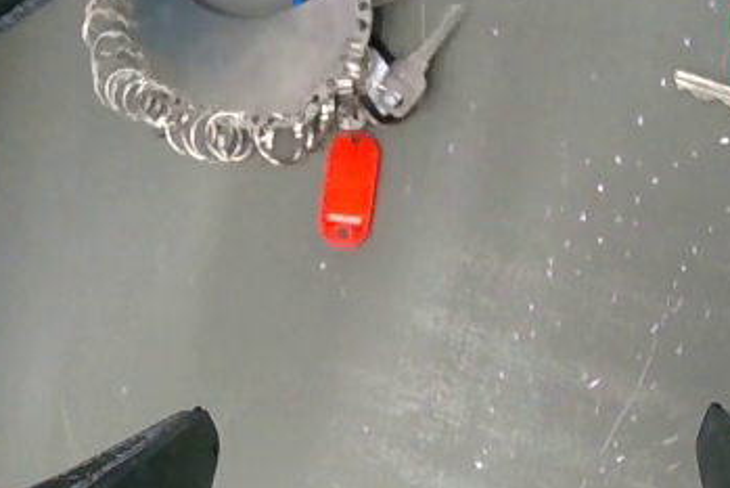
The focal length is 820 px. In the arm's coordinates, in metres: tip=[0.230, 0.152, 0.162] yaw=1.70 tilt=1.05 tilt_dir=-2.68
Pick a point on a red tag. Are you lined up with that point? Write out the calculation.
Red tag: at (350, 189)
Where the gripper would land if lowered straight down: (679, 406)
Offset right in the picture ≈ -0.136 m
Offset up in the picture ≈ 0.089 m
Picture right, in the arm's axes = (cos(yaw), sin(yaw)) = (cos(1.70), sin(1.70)) = (-0.129, 0.992)
Picture up, in the arm's axes = (-sin(yaw), cos(yaw)) = (-0.992, -0.129)
Move = offset right · picture right + offset up · picture up = -0.136 · (-0.129, 0.992) + 0.089 · (-0.992, -0.129) = (-0.071, -0.146) m
Target = tip + move = (0.230, 0.152) + (-0.071, -0.146) = (0.159, 0.006) m
Length of the move = √((-0.071)² + (-0.146)²) = 0.162 m
Lined up (within 0.02 m)? 0.162 ≥ 0.02, so no
